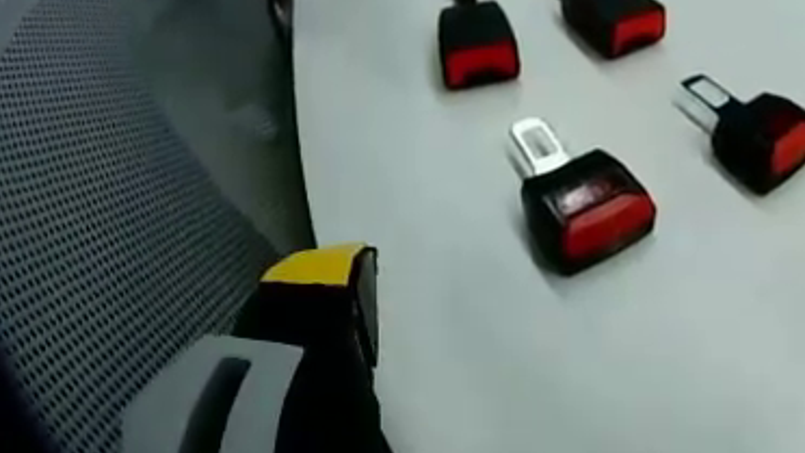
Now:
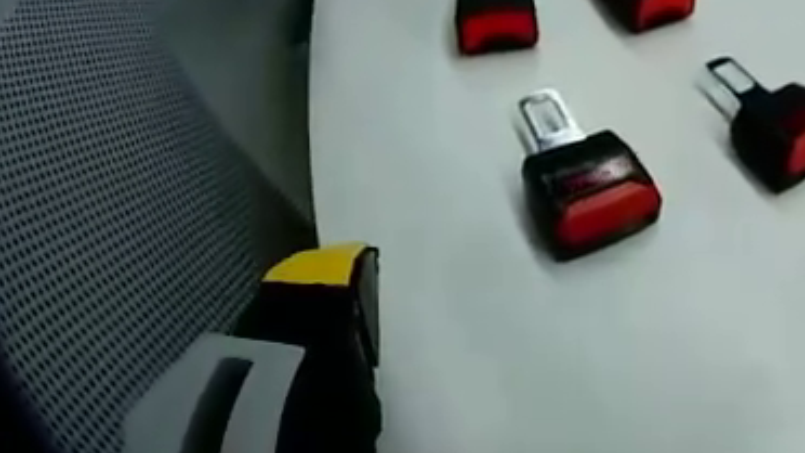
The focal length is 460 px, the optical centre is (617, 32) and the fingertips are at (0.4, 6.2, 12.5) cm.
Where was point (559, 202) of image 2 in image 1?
[561, 219]
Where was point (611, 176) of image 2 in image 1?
[607, 191]
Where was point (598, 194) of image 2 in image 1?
[597, 208]
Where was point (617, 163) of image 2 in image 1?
[612, 179]
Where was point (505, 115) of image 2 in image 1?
[496, 144]
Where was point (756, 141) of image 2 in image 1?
[737, 150]
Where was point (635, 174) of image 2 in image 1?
[629, 187]
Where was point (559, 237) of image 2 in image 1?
[562, 252]
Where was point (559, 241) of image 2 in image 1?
[562, 256]
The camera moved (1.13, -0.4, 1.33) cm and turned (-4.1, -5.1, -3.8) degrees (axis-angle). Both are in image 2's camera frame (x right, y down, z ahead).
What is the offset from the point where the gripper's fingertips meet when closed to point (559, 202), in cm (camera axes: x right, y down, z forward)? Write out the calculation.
Match in image 1: (561, 219)
Lens distortion: small
Without the rotation = (561, 219) rotated by (4.1, 5.1, 3.8) degrees = (592, 178)
Shift in x = 592 - 559 = 33 px
Pixels from centre = 592 - 617 = -25 px
Depth = (focal length × move right - pixels from centre × move ahead) / shift = (460 × 1.13 - (-25) × 1.33) / 33 = (519.8 - (-33.25)) / 33 = 553.05 / 33 = 16.8 cm
Right of the camera ≈ -2.3 cm
Down from the camera ≈ 6.6 cm
Offset = (right, down, depth) - fingertips = (-2.3, 6.6, 16.8) - (0.4, 6.2, 12.5) = (-2.7, 0.4, 4.3) cm
Between the fingers? no
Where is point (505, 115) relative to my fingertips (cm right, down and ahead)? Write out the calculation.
Match in image 1: (496, 144)
Lens distortion: too large to triangulate
Estimated depth ≈ 24.6 cm
Right of the camera ≈ -6.2 cm
Down from the camera ≈ 4.6 cm
Offset = (right, down, depth) - fingertips = (-6.2, 4.6, 24.6) - (0.4, 6.2, 12.5) = (-6.6, -1.6, 12.1) cm
Between the fingers? no
